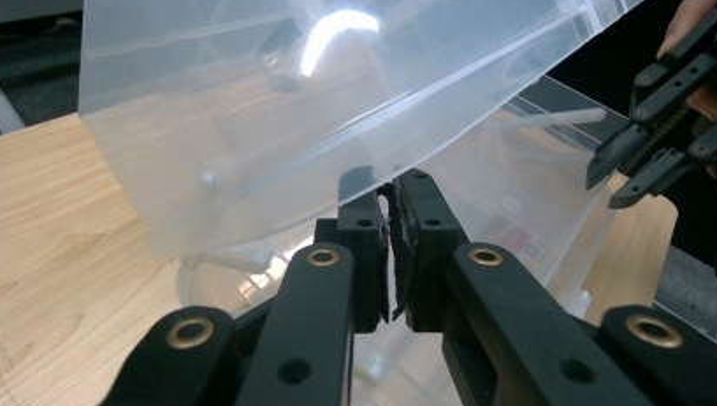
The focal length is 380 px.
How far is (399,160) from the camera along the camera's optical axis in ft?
0.328

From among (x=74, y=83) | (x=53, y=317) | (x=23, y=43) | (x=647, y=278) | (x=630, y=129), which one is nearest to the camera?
(x=630, y=129)

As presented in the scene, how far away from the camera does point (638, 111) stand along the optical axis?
22.4 centimetres

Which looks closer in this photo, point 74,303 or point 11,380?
point 11,380

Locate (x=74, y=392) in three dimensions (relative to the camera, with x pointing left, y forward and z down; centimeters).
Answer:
(18.8, 24.8, 12.6)

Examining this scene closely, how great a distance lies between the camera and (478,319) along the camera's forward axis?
0.214 ft

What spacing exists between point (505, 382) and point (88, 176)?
1.408 ft

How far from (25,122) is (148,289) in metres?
1.415

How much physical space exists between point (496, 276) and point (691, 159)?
203 millimetres

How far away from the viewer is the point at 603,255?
0.423 meters

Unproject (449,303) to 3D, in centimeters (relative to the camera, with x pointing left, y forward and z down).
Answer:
(-1.9, 8.2, 2.2)

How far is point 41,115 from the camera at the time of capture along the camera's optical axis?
1316mm

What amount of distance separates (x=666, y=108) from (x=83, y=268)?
0.427m

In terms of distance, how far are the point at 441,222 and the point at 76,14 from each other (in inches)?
88.99

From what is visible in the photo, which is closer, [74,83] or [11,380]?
[11,380]

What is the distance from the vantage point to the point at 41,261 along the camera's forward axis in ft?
0.997

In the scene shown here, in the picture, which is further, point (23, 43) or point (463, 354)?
point (23, 43)

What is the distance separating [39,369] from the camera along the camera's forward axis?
25.3 centimetres

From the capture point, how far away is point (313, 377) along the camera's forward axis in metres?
0.049

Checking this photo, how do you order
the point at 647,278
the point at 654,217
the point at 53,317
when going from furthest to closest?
the point at 654,217 > the point at 647,278 > the point at 53,317

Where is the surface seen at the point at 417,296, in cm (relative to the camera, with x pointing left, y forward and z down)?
(-1.3, 8.6, 2.1)

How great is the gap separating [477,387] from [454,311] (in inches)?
0.60

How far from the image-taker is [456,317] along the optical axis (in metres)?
0.079
